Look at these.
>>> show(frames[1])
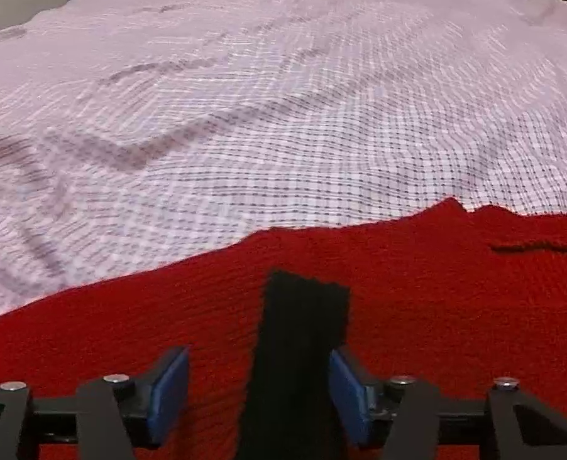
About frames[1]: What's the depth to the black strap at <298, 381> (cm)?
approx. 17.0 centimeters
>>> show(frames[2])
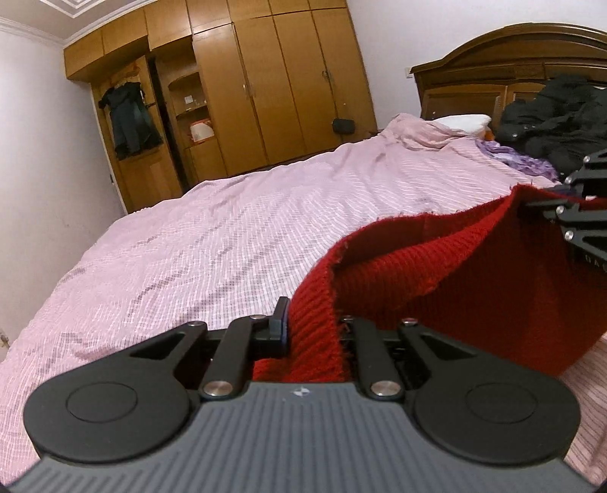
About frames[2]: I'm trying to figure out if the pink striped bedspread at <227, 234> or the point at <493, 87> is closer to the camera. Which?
the pink striped bedspread at <227, 234>
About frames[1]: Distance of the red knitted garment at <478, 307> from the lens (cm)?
approx. 20.7 centimeters
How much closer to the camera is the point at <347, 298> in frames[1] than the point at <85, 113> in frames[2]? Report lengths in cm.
209.2 centimeters
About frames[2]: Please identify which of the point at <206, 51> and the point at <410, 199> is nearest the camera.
the point at <410, 199>
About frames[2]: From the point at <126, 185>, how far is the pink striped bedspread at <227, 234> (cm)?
approx. 300.8 centimeters
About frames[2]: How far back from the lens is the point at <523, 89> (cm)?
approx. 91.4 centimeters
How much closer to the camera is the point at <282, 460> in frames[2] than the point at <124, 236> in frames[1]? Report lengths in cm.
21.5 centimeters
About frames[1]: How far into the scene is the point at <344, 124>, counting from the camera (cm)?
approx. 35.9 centimeters
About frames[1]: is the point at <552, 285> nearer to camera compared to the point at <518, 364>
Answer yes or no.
no
